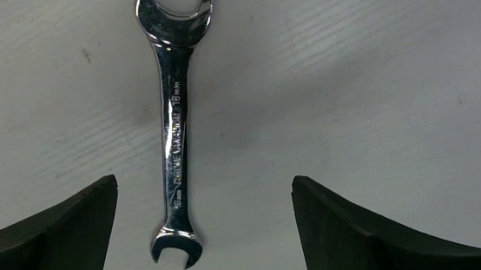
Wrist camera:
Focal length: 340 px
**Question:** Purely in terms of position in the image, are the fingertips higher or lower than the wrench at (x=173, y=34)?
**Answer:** Lower.

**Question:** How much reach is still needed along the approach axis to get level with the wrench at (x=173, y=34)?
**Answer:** Approximately 56 millimeters.

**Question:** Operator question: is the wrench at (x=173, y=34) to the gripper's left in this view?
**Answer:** Yes.

